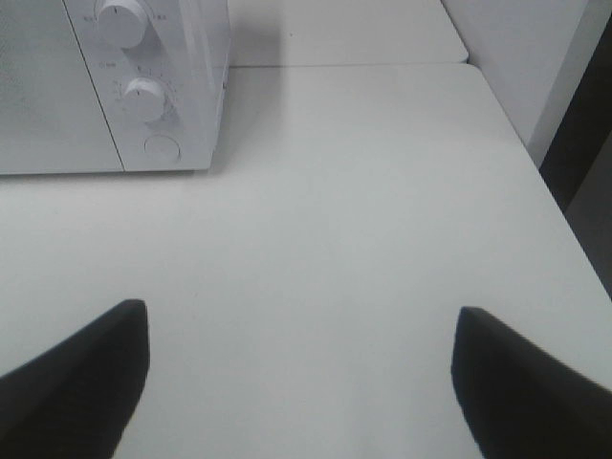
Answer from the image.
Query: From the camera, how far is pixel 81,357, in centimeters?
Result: roughly 8.4 centimeters
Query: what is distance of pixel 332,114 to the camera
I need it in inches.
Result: roughly 24.4 inches
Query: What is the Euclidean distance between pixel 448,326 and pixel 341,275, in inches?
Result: roughly 4.0 inches
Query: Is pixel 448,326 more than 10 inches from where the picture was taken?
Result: yes
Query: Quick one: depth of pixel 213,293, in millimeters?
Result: roughly 427 millimeters
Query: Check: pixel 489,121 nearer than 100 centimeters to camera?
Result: yes
